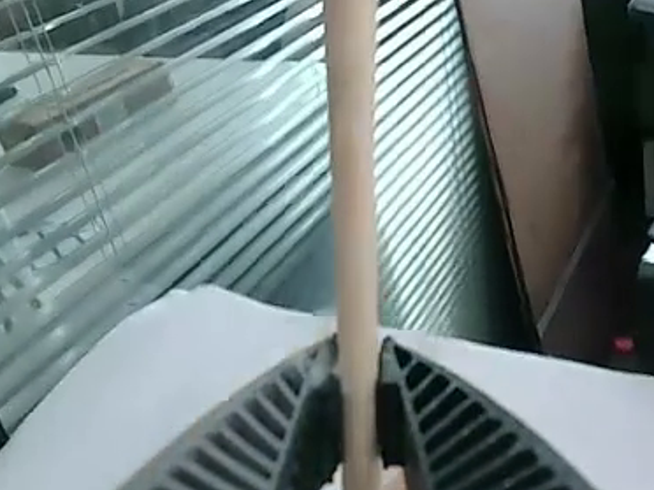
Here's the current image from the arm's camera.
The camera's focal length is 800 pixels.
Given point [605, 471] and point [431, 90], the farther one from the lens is point [431, 90].
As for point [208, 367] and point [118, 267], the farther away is point [118, 267].
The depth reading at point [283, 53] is 0.765 m.
